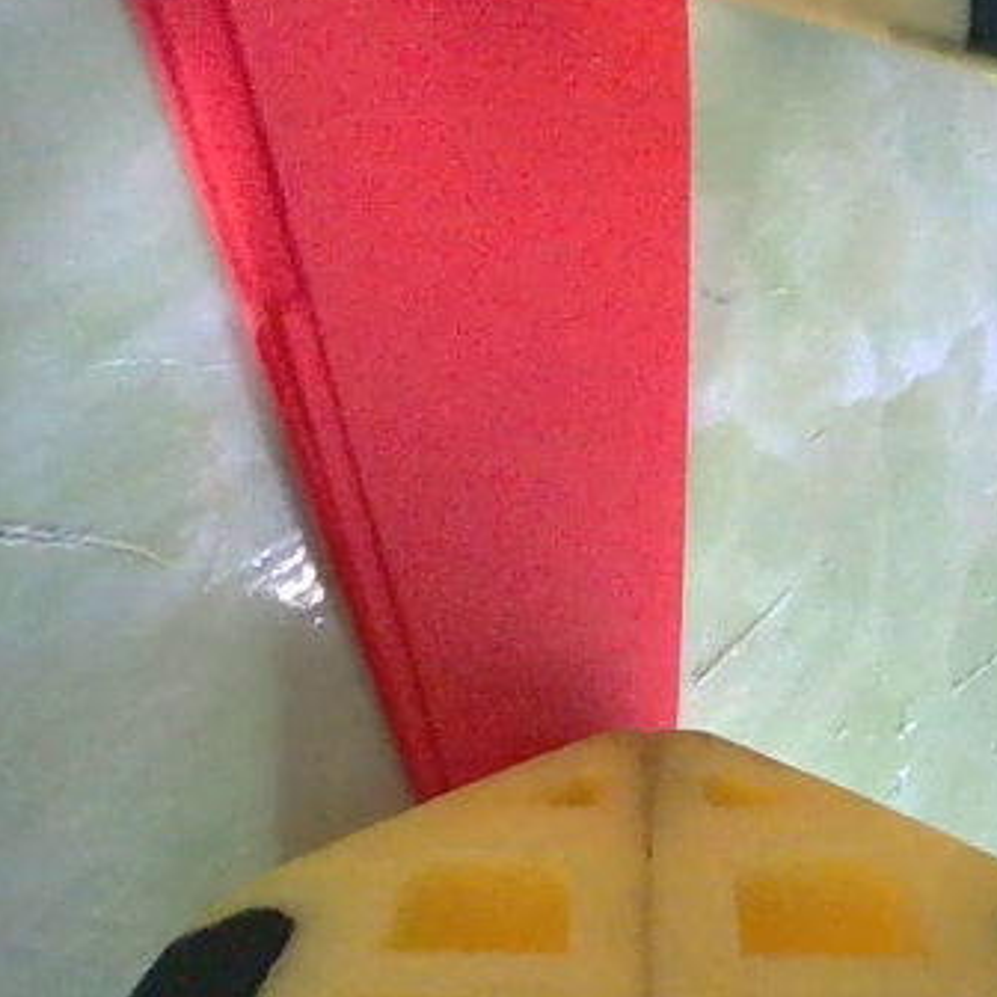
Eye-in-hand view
left/right + up/down from the tool axis to the red sheet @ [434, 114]
Left: 1.5cm / up: 4.8cm.

Tell me whether the jaws would still fall short of the red sheet once pushed 2cm along their axis. Return a boolean.
False

